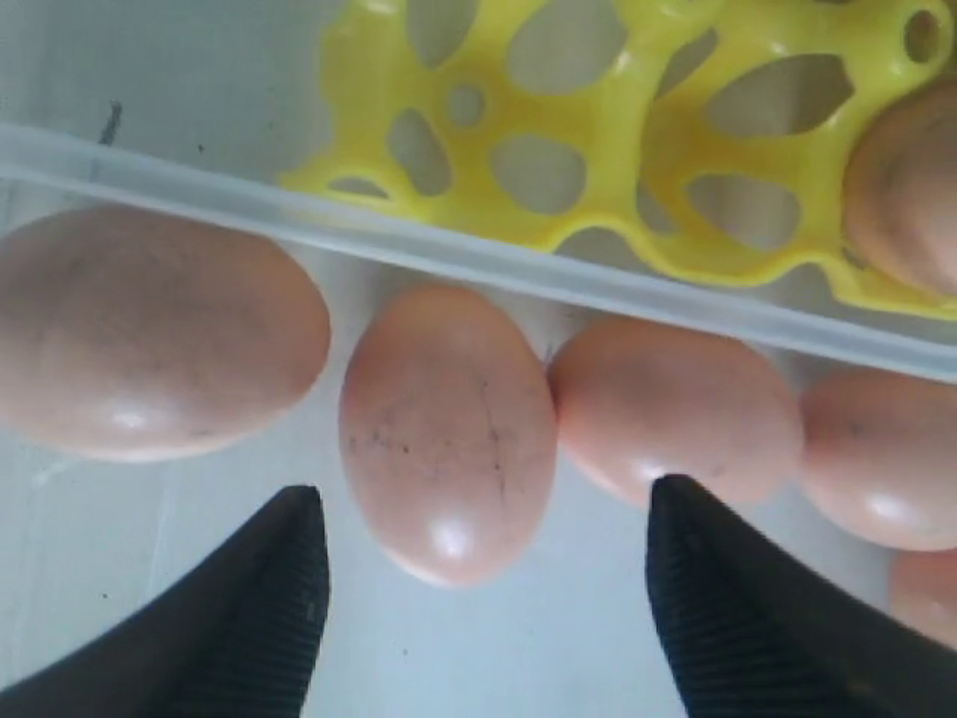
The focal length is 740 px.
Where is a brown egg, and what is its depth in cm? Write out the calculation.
Position in the image: (160, 335)
Endpoints: (164, 216), (164, 458)
Size in pixels = 458 − 216 = 242 px
Physical size ≈ 4.0 cm
Distance = focal length × physical size / size in pixels = 740 × 4.0 / 242 = 12.2 cm
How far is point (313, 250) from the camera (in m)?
0.160
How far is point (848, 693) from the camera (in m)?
0.062
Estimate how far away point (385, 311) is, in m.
0.145
